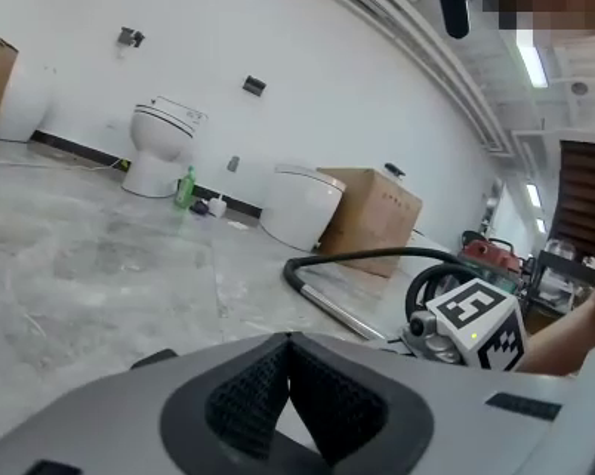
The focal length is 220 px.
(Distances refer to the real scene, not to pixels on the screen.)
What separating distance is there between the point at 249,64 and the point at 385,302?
203.7 centimetres

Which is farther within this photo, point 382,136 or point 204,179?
point 382,136

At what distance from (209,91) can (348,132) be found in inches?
54.13

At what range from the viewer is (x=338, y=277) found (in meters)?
1.093

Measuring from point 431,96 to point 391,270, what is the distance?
8.045 feet

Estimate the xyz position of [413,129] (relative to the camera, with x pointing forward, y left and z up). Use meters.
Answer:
(2.427, -1.445, 1.312)

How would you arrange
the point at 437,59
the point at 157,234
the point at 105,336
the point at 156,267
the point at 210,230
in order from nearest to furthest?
1. the point at 105,336
2. the point at 156,267
3. the point at 157,234
4. the point at 210,230
5. the point at 437,59

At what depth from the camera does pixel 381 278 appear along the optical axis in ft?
5.013

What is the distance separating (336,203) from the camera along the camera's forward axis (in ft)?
4.482

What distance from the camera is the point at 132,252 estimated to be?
46.9cm

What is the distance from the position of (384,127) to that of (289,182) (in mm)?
1623

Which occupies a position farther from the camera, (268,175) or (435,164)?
(435,164)

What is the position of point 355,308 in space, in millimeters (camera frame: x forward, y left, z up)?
(759, -204, -249)

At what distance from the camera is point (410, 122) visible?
237.8cm

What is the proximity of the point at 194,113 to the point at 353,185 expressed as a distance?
3.929ft

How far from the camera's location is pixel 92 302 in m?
0.264

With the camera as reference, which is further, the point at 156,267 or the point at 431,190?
the point at 431,190

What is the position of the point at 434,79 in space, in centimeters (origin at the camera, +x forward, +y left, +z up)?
(230.8, -183.2, 204.9)

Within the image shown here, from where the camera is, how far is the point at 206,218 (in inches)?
45.59

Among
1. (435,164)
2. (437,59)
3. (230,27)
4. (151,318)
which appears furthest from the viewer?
(435,164)

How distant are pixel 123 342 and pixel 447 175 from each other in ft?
12.316

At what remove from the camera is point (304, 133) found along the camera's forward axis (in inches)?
76.97

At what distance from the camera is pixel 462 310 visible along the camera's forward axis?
0.190 m
